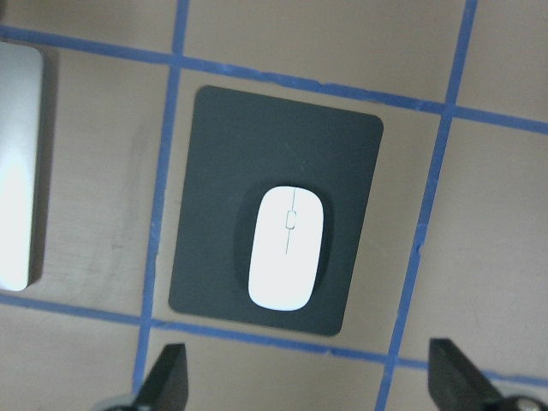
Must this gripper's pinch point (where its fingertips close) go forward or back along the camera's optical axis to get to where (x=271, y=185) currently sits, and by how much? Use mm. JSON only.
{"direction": "forward", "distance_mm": 195}

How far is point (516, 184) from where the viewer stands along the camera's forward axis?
0.36 metres

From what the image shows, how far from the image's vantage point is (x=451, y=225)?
0.36m

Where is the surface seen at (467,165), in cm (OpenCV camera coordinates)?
(17.0, -3.5, 35.3)

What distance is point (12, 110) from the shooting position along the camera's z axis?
33.7cm

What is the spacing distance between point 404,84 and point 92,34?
0.880 feet

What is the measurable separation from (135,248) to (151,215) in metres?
0.04

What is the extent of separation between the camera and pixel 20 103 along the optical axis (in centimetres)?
33.6

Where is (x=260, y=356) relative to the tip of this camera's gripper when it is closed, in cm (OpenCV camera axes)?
(-2.6, 8.8, 22.4)

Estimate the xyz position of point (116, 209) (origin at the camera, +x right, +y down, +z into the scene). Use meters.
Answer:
(-0.144, 0.003, 0.359)

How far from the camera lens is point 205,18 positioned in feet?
1.09

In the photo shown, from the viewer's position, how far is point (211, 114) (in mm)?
344

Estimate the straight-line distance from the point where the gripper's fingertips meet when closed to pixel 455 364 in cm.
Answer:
5.8

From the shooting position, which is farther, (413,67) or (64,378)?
(64,378)

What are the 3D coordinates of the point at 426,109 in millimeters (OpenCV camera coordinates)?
(131, -84, 345)

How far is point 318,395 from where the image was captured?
0.39m

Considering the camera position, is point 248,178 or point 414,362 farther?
point 414,362

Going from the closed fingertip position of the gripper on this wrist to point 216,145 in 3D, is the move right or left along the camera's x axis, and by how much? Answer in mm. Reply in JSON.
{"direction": "left", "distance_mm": 64}

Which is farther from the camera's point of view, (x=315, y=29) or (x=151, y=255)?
(x=151, y=255)

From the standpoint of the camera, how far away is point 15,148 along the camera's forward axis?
1.123 ft

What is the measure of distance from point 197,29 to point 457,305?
34.1 centimetres

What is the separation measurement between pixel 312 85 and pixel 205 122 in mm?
97

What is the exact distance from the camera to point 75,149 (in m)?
0.35

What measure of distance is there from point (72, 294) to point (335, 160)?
0.27 metres

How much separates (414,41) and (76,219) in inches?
13.19
